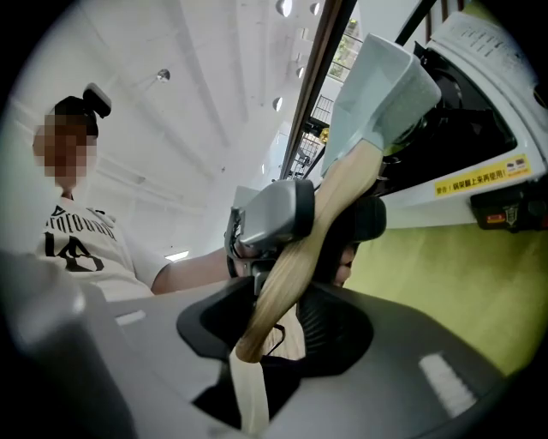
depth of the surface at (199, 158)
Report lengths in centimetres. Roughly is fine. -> Close to 344 centimetres.
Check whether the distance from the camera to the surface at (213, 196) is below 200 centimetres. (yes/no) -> no
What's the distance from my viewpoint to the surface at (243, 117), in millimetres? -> The surface at (243, 117) sits about 4423 millimetres away.
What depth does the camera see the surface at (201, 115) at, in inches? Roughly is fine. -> It's about 106 inches away.
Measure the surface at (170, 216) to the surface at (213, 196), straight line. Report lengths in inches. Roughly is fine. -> Somewhere around 75 inches.
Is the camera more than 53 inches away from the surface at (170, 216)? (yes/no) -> yes
